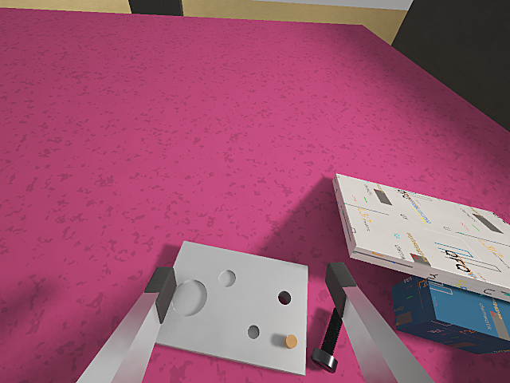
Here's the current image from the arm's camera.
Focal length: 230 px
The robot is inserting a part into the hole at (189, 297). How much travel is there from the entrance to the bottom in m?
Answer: 0.004
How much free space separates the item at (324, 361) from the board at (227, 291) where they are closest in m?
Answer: 0.005
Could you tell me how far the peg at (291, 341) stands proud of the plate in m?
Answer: 0.007
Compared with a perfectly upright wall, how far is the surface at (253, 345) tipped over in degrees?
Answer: 90
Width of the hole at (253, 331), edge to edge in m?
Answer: 0.007
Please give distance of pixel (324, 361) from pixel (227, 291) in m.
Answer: 0.070
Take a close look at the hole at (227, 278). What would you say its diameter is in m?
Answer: 0.012
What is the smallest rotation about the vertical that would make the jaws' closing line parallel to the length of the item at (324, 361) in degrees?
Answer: 58
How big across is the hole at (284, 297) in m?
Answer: 0.009
